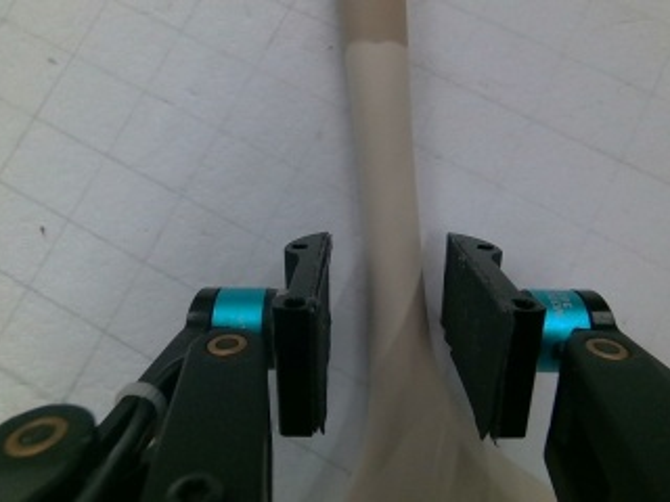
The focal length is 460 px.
(1) Which one is closer to the lens, pixel (206,216) or pixel (539,480), in this image?
Solution: Pixel (539,480).
(2) what depth is the spatula at (392,210) at
(Unit: inches) Round it.
Solution: 4 inches.
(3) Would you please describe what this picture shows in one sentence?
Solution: A black gripper with teal parts has its two jaws open on either side of a pale beige utensil with a tan end, which lies on a whitish surface marked with a grid of faint lines.
(4) What is the distance between the camera and pixel (543,185)? (Unit: inches) Round it.
Solution: 4 inches.
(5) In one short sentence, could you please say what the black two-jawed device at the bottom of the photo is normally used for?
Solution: It is normally used for grasping and holding objects.
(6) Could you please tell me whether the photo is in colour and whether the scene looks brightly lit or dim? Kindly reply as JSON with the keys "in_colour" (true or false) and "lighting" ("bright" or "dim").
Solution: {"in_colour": true, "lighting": "dim"}
